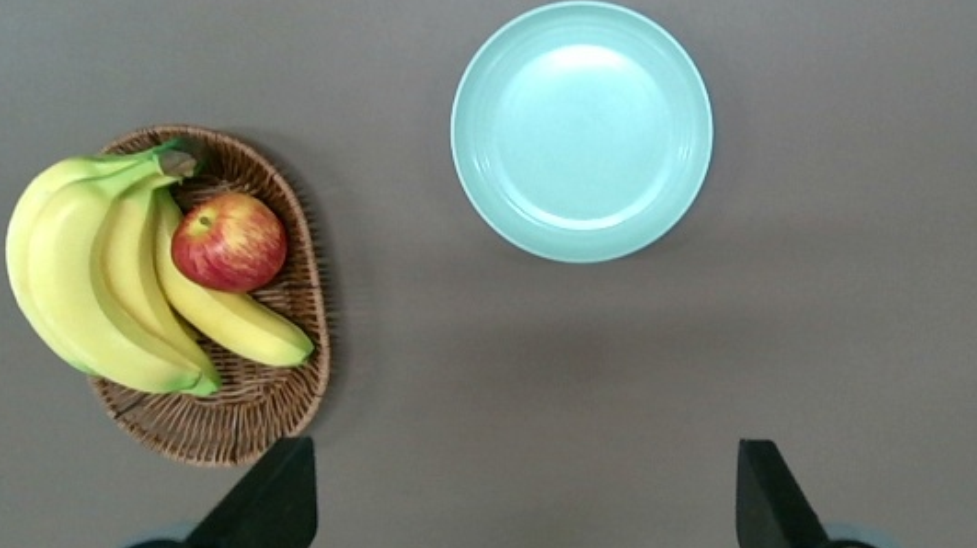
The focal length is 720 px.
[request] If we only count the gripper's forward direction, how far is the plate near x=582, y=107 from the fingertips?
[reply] 15.8 inches
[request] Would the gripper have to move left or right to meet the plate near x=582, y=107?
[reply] Right
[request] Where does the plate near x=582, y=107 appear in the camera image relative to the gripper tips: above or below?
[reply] Above
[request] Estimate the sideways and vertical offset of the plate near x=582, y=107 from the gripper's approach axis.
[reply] 0.6 inches right, 3.4 inches up
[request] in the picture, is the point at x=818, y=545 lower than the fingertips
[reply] Yes
